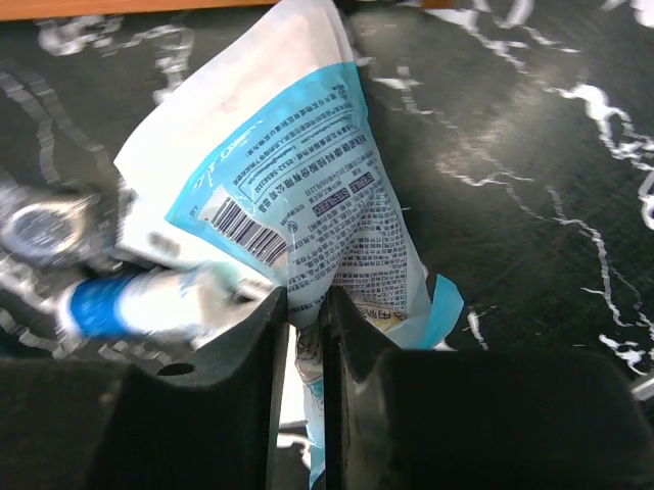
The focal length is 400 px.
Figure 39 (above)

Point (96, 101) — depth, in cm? 19.4 cm.
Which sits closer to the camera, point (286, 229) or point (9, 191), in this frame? Point (286, 229).
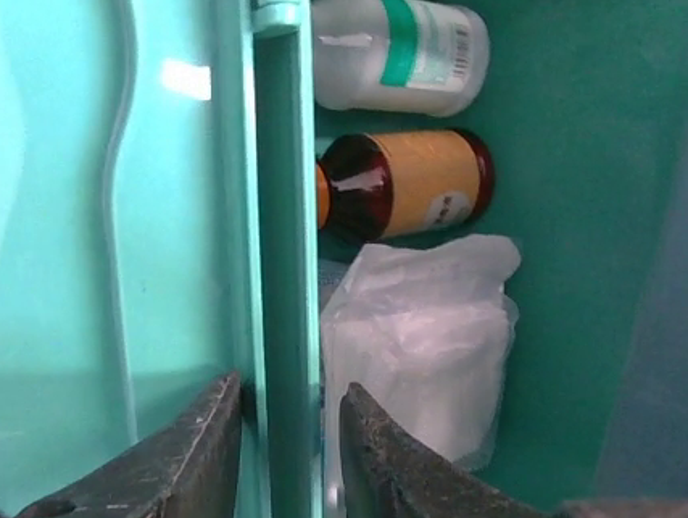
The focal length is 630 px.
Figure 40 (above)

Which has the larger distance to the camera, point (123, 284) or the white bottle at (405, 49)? The white bottle at (405, 49).
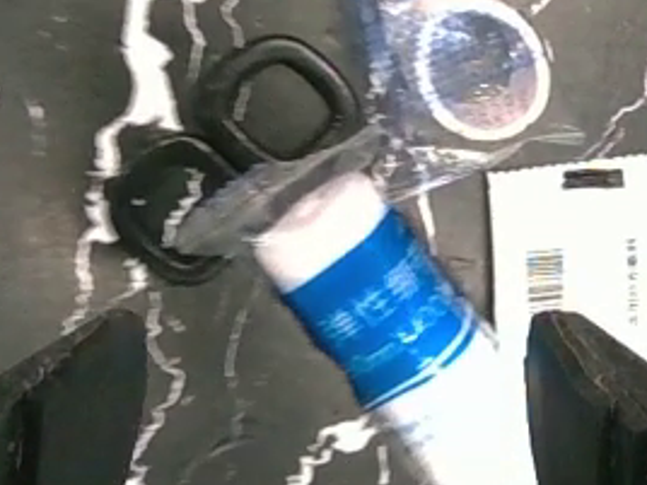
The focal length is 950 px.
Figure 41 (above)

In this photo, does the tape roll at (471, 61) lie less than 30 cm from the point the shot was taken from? Yep.
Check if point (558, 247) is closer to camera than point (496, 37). Nope.
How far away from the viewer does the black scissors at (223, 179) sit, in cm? 21.6 cm.
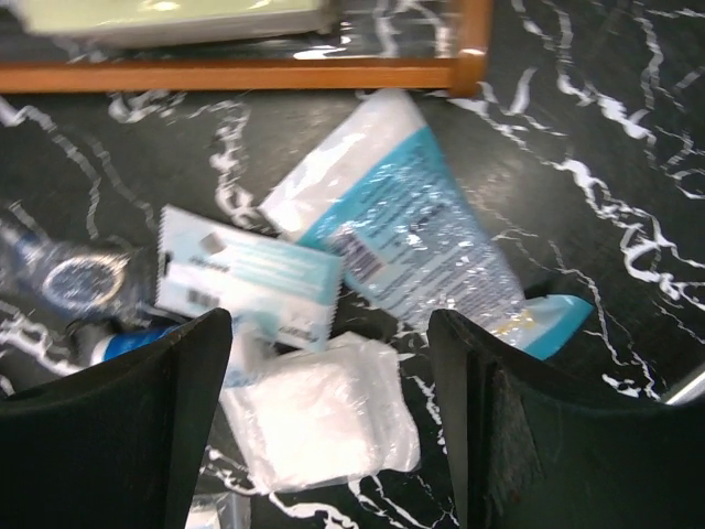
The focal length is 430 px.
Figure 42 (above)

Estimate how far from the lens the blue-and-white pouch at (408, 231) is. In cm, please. 21.6 cm.
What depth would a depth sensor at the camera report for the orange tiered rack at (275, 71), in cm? 18.6 cm.
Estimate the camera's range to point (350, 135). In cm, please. 21.6 cm.
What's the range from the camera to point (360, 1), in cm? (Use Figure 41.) 19.9 cm.
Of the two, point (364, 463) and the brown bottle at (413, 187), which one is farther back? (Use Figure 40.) The brown bottle at (413, 187).
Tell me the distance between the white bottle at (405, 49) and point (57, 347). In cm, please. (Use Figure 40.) 15.5 cm.
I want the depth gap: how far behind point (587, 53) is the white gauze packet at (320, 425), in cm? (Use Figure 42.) 4.8 cm.
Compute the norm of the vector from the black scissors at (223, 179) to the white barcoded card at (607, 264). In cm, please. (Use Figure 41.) 9.6 cm.
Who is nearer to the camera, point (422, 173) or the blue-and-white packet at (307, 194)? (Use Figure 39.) The blue-and-white packet at (307, 194).
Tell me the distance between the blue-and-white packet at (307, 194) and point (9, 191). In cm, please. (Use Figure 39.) 19.5 cm.
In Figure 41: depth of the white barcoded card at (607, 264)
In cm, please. 23.1 cm.
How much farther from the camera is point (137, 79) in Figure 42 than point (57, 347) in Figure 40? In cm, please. 6.0 cm.
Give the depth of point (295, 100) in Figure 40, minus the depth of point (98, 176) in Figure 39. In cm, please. -7.9 cm.
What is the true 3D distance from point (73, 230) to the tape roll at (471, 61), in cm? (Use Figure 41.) 9.7 cm.
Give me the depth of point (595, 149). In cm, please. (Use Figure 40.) 22.6 cm.
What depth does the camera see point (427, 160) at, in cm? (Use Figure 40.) 23.7 cm.
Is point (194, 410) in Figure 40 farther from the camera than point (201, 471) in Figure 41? Nope.
